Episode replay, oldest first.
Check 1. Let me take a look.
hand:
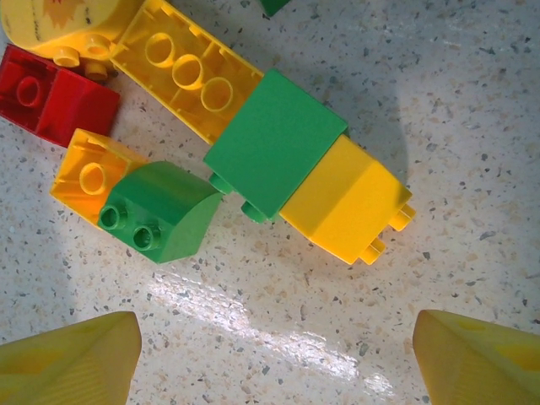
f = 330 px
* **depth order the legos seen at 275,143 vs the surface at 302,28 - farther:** surface at 302,28
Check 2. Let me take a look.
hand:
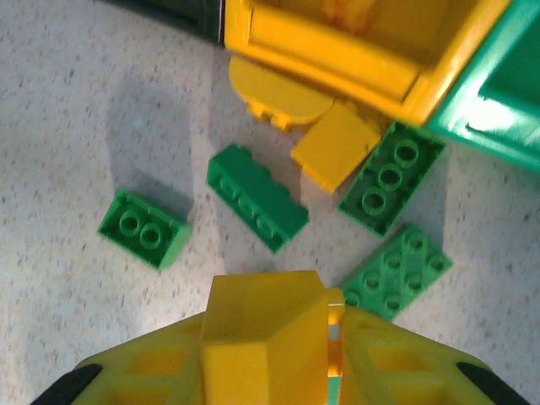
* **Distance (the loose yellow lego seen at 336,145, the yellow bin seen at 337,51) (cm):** 4.8
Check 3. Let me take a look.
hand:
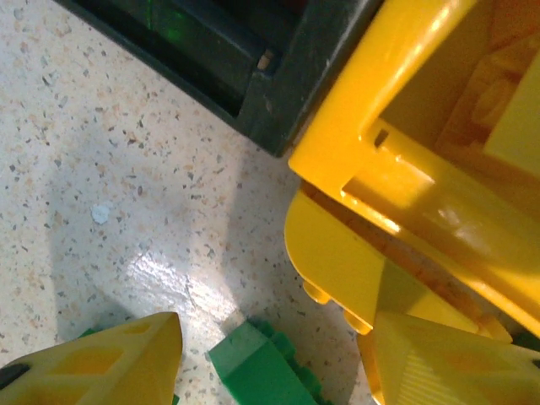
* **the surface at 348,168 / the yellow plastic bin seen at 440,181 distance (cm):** 2.0
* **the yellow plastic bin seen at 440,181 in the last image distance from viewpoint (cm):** 7.2
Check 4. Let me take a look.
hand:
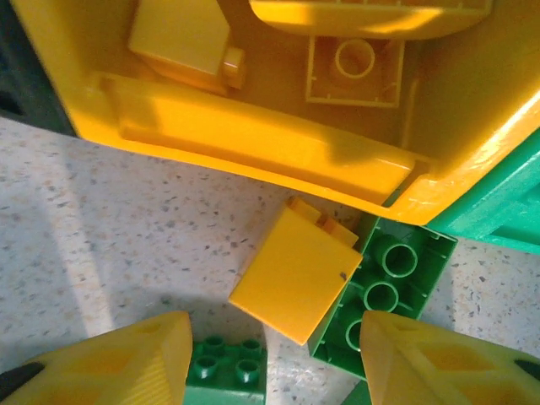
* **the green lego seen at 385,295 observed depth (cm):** 12.7
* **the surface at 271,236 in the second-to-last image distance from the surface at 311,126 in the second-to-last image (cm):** 6.1
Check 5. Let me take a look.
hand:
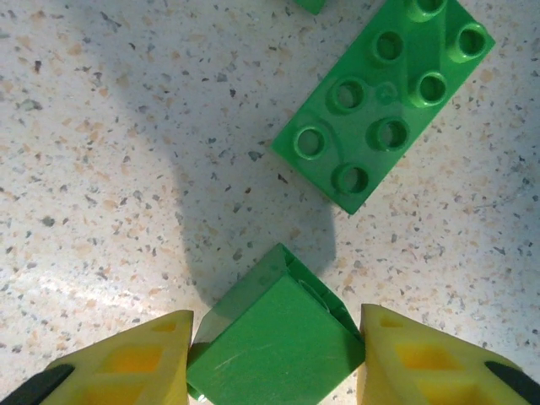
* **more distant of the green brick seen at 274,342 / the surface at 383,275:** surface at 383,275
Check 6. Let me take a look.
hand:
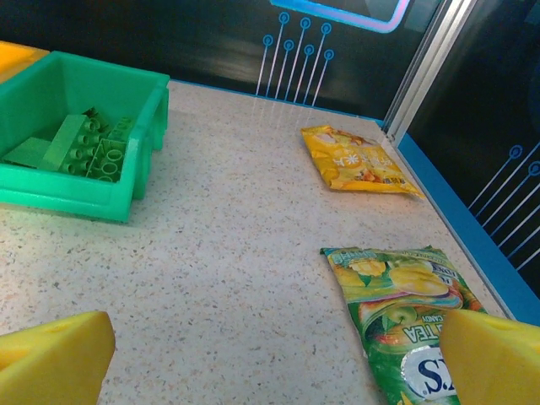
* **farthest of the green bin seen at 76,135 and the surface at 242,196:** surface at 242,196
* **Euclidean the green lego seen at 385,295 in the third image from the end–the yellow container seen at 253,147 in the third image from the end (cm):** 7.7
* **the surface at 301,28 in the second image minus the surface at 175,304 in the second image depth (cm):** -5.2
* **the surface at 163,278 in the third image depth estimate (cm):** 13.3
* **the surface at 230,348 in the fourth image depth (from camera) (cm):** 14.3
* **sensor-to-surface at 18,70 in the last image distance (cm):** 29.4
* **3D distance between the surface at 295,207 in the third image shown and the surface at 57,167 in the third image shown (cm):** 10.0
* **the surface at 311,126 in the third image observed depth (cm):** 7.3
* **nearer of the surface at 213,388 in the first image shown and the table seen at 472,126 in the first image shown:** table seen at 472,126 in the first image shown
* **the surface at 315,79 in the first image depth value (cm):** 13.3
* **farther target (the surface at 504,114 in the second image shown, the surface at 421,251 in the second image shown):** surface at 421,251 in the second image shown
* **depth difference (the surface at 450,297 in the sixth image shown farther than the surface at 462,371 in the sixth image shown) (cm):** 18.8
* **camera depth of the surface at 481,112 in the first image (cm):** 11.7
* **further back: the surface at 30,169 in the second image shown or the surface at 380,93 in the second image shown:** surface at 30,169 in the second image shown
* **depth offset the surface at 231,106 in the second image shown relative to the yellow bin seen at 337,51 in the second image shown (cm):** 5.0
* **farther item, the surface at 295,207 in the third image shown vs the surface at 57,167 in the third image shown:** surface at 57,167 in the third image shown
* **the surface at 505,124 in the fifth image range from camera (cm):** 11.5
